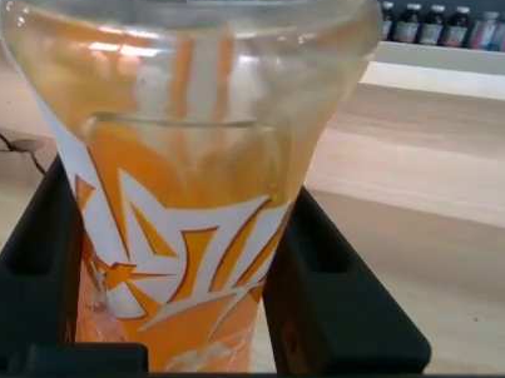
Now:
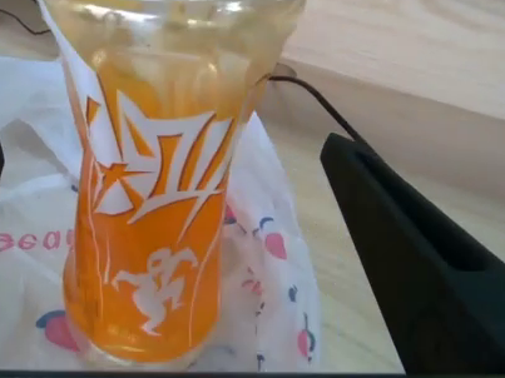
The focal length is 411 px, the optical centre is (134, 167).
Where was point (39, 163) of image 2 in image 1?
out of view
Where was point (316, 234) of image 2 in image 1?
out of view
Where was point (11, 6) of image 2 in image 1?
out of view
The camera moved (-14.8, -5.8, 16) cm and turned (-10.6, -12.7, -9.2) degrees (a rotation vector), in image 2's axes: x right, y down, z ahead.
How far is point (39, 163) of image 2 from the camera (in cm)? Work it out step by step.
In image 1: out of view, so can't triangulate
Estimated depth: about 25.7 cm
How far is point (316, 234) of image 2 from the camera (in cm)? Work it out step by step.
In image 1: out of view, so can't triangulate
Estimated depth: about 23.3 cm
